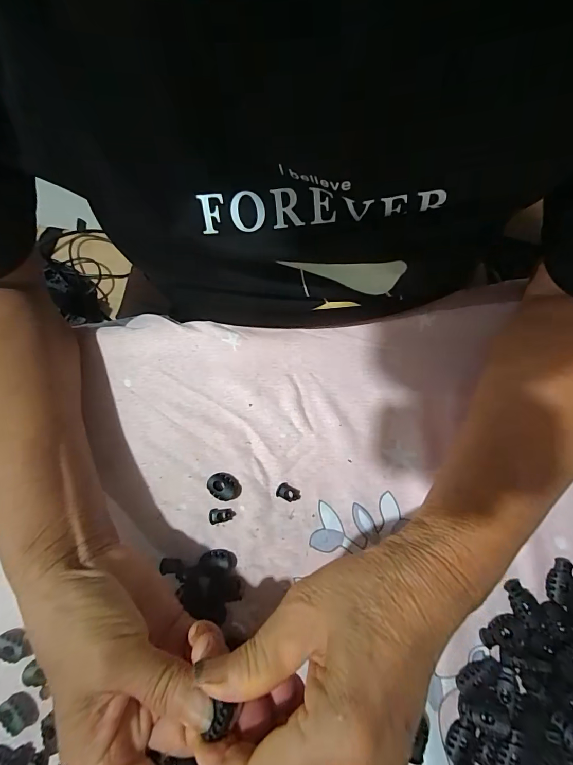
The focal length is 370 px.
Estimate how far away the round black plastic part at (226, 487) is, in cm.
27.8
